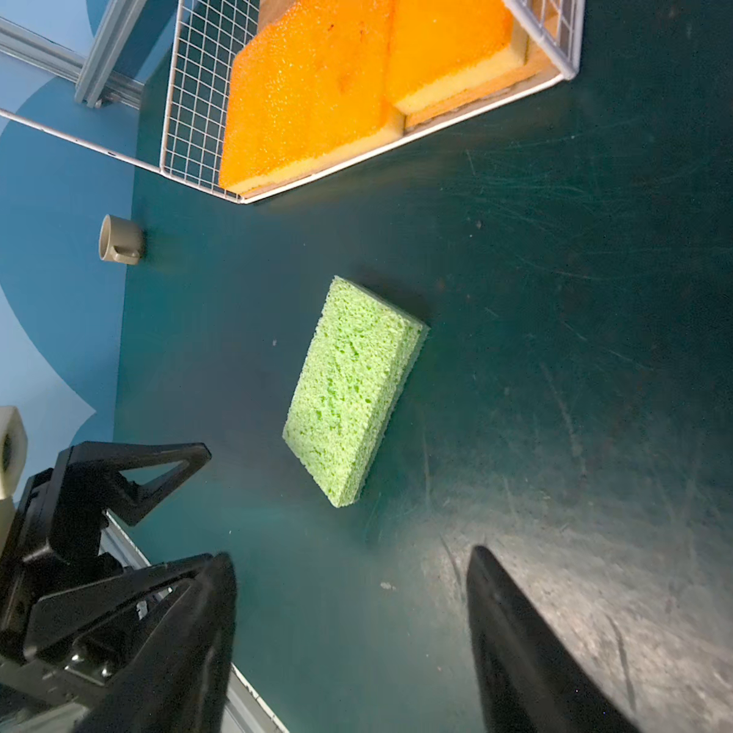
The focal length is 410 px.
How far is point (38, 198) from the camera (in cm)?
69.1
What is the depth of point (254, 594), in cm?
34.1
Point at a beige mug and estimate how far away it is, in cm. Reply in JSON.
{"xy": [120, 240], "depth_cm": 61.8}
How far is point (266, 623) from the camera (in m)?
0.32
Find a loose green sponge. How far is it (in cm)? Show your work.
Pixel: (352, 393)
Edge pixels: (309, 473), (383, 299)
Size in the image = sqrt((383 - 309)^2 + (473 - 299)^2) = 189 px
Physical size: about 11.8 cm
Depth = focal length * physical size / size in the image = 410 * 11.8 / 189 = 25.6 cm
